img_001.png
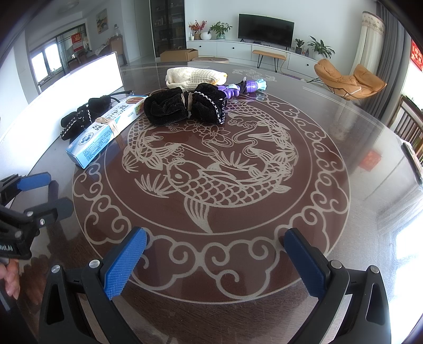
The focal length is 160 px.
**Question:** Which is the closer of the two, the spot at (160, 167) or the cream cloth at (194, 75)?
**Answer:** Looking at the spot at (160, 167) and the cream cloth at (194, 75), what sits nearer the lens is the spot at (160, 167).

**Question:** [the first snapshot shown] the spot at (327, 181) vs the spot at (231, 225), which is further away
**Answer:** Of the pair the spot at (327, 181) and the spot at (231, 225), the one farther out is the spot at (327, 181).

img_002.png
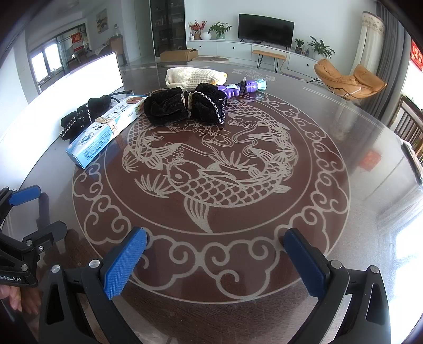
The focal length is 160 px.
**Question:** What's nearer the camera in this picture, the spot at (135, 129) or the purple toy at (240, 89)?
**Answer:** Between the spot at (135, 129) and the purple toy at (240, 89), the lens is nearest to the spot at (135, 129).

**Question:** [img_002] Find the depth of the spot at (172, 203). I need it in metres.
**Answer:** The estimated depth of the spot at (172, 203) from the camera is 0.130 m.

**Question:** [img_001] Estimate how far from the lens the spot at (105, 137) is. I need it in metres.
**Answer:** The spot at (105, 137) sits 0.167 m from the camera.

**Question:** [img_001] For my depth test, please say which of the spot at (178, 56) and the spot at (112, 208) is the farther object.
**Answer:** Depth comparison of the spot at (178, 56) and the spot at (112, 208): the farther is the spot at (178, 56).

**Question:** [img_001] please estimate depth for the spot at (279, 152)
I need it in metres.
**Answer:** The camera is separated from the spot at (279, 152) by 0.165 m.

